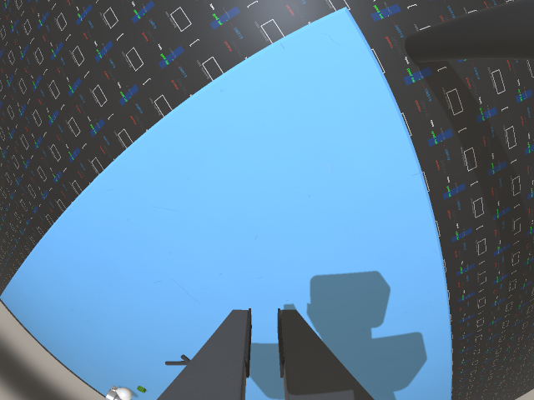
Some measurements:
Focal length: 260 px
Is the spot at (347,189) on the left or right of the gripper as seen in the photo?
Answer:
right
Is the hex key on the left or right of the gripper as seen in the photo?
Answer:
left
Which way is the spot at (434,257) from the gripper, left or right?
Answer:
right
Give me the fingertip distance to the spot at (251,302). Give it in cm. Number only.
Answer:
9.2
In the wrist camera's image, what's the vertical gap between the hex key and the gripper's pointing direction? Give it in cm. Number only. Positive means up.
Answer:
-16.7
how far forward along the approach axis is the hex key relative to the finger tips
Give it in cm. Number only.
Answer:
11.0
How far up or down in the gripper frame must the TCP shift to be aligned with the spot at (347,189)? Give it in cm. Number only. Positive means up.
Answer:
+3.3
